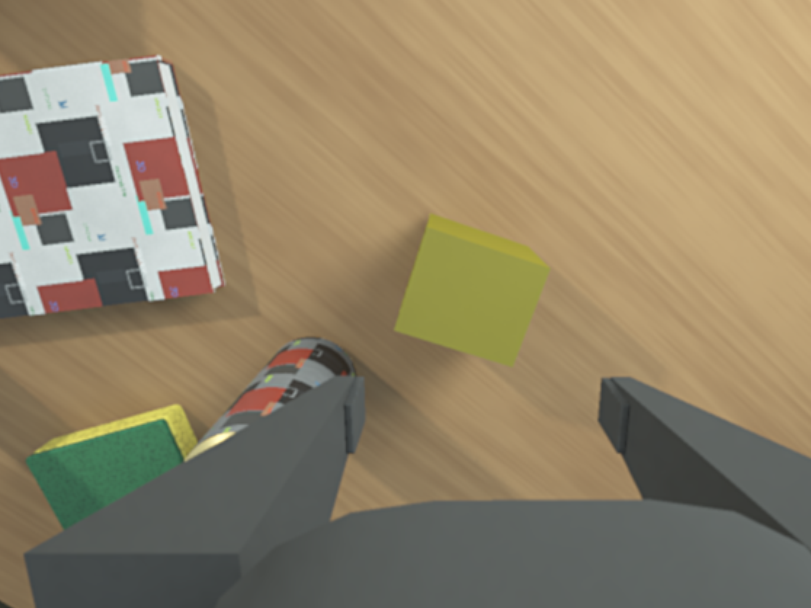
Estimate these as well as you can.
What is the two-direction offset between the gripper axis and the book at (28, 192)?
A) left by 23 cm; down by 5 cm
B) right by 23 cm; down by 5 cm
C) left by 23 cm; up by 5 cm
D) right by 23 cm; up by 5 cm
C) left by 23 cm; up by 5 cm
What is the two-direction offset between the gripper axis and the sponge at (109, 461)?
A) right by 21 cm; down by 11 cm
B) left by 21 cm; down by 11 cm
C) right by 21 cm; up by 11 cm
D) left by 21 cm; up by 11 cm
B) left by 21 cm; down by 11 cm
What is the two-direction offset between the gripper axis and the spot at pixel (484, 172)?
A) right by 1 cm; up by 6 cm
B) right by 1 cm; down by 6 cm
A) right by 1 cm; up by 6 cm
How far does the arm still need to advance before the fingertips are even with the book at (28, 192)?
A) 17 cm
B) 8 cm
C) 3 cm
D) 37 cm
A) 17 cm
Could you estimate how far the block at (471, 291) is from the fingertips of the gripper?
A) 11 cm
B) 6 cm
A) 11 cm
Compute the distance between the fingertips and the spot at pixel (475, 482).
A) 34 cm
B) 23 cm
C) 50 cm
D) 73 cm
B) 23 cm
